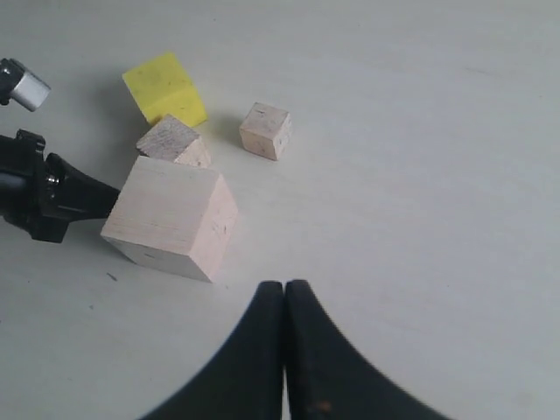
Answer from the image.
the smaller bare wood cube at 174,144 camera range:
419 mm
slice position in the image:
can't see any slice
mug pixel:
mug not found
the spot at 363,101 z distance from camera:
491 mm
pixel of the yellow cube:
165,87
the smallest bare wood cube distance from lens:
436 mm
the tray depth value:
no tray in view
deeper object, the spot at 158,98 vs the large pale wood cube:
the spot at 158,98
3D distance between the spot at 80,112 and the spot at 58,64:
101 mm
